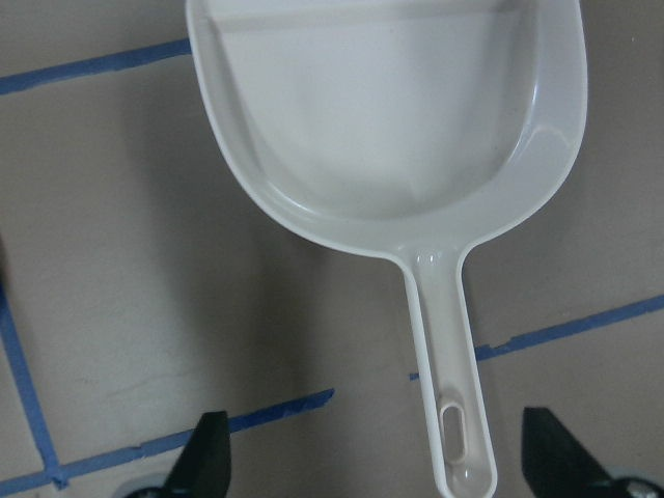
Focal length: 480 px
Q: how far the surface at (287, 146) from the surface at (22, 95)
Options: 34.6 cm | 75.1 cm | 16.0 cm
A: 16.0 cm
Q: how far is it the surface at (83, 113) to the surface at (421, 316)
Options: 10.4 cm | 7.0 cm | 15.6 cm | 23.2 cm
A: 23.2 cm
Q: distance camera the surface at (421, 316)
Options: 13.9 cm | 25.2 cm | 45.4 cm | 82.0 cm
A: 25.2 cm
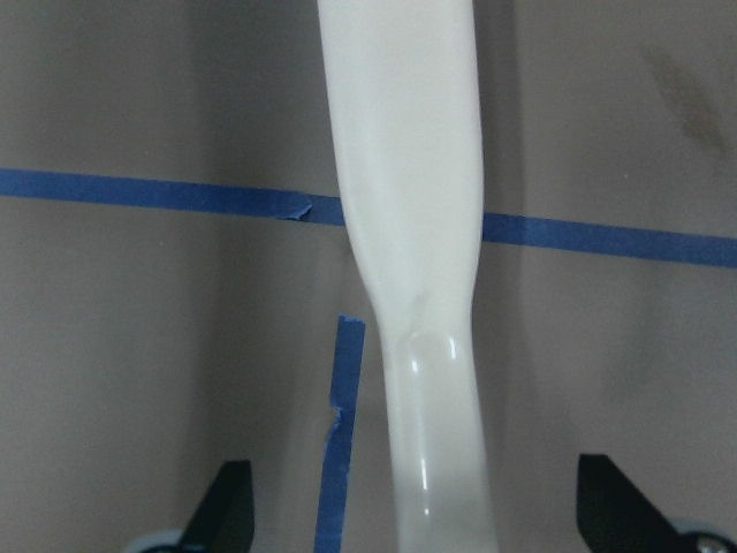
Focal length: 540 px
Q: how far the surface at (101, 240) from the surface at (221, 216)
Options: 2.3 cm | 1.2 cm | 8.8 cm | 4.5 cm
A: 4.5 cm
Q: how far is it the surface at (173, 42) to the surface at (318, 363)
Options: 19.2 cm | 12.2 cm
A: 12.2 cm
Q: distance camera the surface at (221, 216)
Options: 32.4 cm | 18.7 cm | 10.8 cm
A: 18.7 cm
